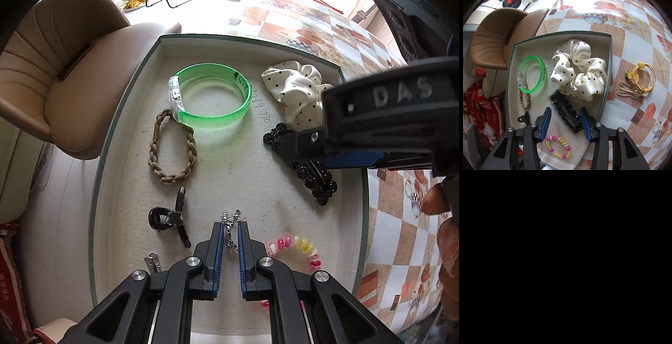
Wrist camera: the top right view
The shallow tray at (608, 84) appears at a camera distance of 82 mm.
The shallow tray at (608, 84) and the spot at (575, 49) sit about 61 mm from each other.
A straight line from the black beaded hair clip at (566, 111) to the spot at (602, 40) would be 120 mm long.
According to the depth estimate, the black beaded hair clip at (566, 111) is 128 mm from the camera.
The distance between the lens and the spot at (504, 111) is 1299 mm.
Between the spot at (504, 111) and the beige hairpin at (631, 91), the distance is 1912 mm.
